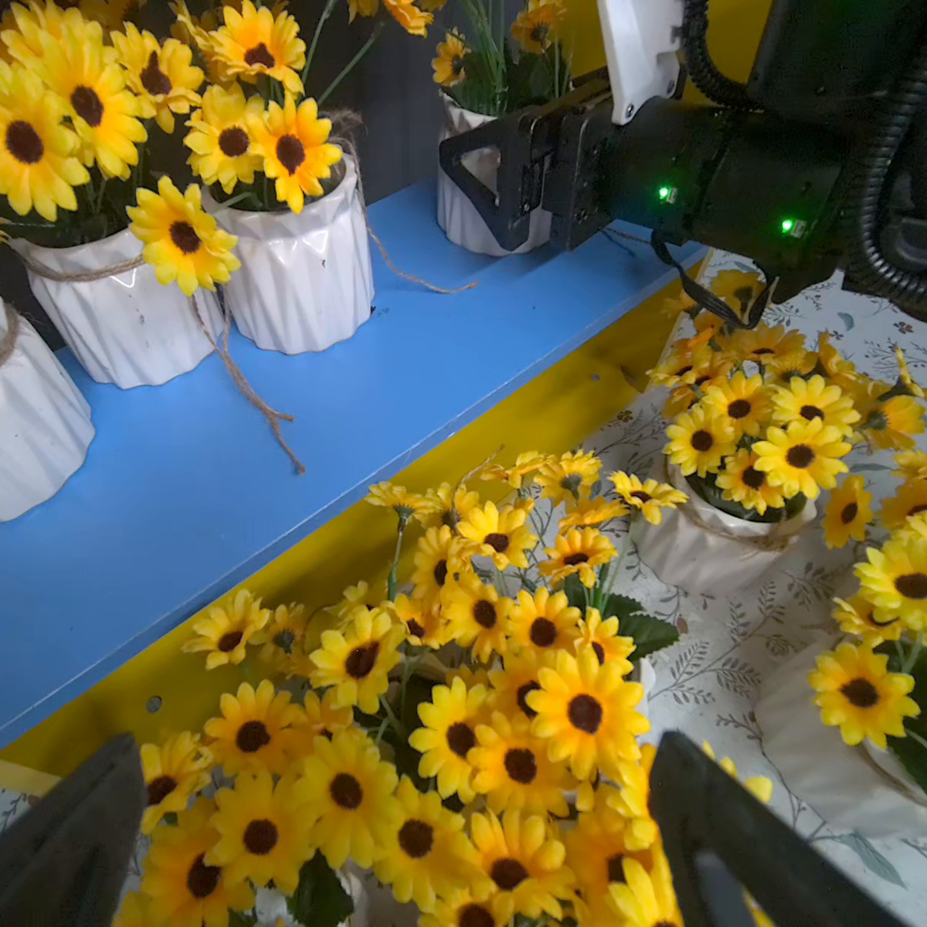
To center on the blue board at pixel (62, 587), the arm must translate left.
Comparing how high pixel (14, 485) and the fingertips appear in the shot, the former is higher.
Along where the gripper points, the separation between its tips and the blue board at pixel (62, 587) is 0.12 metres.
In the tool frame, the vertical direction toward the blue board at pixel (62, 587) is down.
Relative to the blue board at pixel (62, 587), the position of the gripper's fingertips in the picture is lower.
